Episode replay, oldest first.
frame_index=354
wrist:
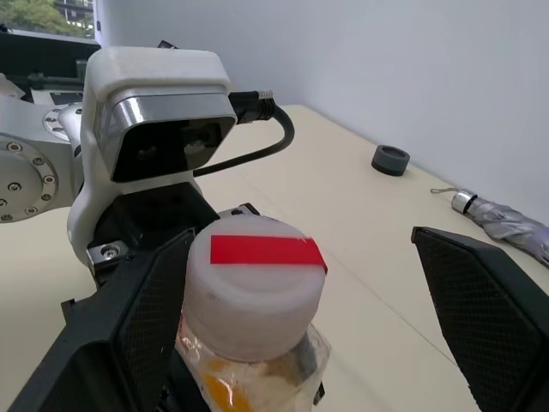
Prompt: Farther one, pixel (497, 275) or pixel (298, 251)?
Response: pixel (298, 251)

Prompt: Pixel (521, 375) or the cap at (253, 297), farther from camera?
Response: cap at (253, 297)

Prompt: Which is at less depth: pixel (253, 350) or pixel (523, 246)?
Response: pixel (253, 350)

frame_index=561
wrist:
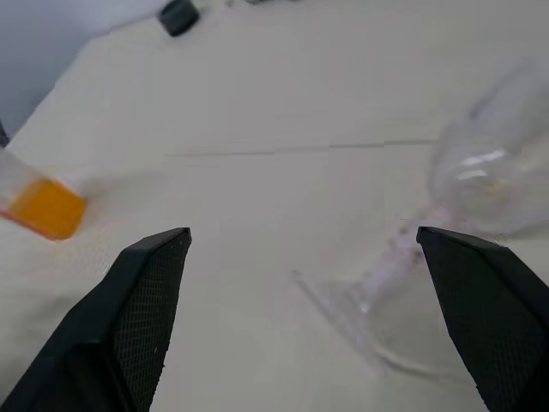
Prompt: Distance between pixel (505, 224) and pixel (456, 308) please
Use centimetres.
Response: 13.8

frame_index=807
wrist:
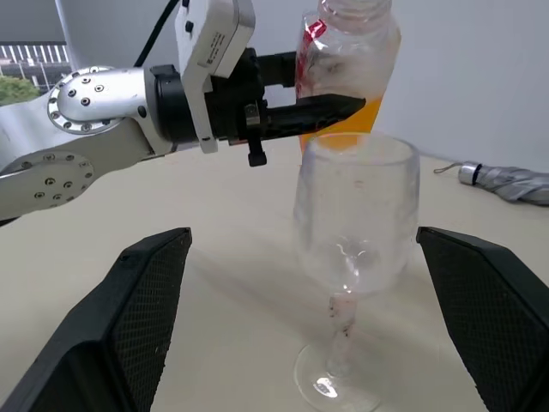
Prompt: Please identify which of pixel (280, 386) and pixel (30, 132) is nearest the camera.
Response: pixel (30, 132)

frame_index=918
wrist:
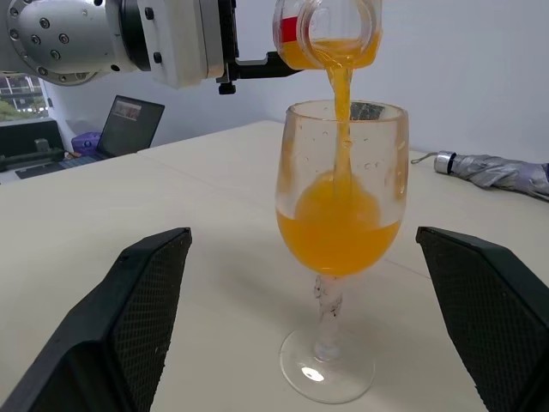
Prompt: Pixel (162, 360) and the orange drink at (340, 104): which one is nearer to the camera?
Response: pixel (162, 360)

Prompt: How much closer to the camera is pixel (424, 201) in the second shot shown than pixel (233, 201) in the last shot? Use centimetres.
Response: 24.8

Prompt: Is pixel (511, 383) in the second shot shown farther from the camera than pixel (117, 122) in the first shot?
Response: No

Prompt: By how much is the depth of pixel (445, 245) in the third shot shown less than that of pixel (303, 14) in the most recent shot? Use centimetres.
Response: 6.8

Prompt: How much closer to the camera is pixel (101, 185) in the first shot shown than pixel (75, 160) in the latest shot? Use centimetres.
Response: 80.7

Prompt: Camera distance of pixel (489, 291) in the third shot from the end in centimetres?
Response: 7.1

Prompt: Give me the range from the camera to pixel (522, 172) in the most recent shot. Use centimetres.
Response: 46.2

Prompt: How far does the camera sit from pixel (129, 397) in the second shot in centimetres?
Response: 6.2

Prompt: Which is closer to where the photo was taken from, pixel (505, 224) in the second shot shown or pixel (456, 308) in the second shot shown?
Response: pixel (456, 308) in the second shot shown

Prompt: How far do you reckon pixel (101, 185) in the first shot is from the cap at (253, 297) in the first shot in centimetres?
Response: 9.3

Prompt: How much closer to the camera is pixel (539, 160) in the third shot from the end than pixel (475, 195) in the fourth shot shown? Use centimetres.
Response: 27.5

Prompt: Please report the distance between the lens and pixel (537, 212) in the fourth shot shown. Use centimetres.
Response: 42.5

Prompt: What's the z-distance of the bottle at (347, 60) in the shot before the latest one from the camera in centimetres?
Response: 19.6

